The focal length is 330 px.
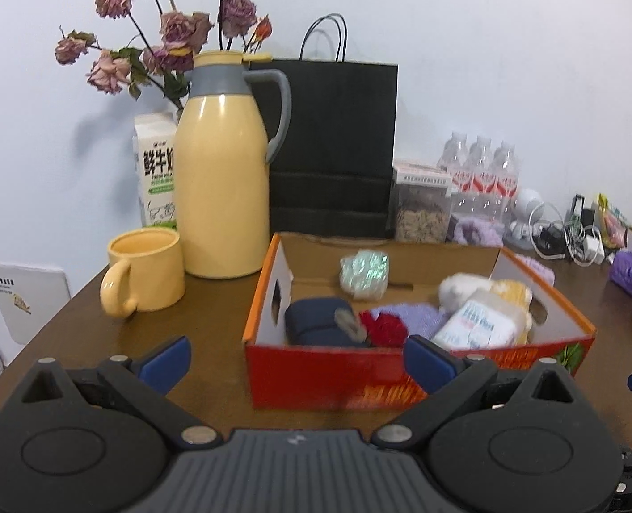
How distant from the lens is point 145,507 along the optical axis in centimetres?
3.7

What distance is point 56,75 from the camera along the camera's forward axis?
54.9cm

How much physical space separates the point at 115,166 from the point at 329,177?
502 millimetres

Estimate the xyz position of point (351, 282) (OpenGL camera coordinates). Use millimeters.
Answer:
(43, -31, -399)

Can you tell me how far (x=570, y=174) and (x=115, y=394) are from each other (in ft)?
3.206

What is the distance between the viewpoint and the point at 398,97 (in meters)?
0.619

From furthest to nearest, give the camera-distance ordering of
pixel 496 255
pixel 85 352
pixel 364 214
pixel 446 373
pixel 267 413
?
pixel 364 214
pixel 496 255
pixel 85 352
pixel 267 413
pixel 446 373

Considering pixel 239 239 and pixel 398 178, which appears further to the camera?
pixel 398 178

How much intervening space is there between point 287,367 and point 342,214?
396mm

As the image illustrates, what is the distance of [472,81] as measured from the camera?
0.599 m

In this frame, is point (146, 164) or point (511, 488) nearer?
point (511, 488)

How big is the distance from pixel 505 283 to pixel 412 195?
10.00 inches

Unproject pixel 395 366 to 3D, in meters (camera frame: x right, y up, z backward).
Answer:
(0.059, -0.081, -0.232)

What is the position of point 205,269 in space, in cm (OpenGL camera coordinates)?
(-15.6, -1.8, -45.3)

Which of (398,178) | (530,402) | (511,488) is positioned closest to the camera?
(511,488)

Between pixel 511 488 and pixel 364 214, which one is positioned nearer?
pixel 511 488

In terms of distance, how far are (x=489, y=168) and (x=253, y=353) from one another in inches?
25.66

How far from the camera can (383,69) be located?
489 mm

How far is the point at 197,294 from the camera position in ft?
1.381

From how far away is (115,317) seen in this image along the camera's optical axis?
320 mm

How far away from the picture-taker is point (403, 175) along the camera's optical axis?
522mm

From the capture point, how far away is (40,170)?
0.640 metres

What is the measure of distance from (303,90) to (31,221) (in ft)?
2.723
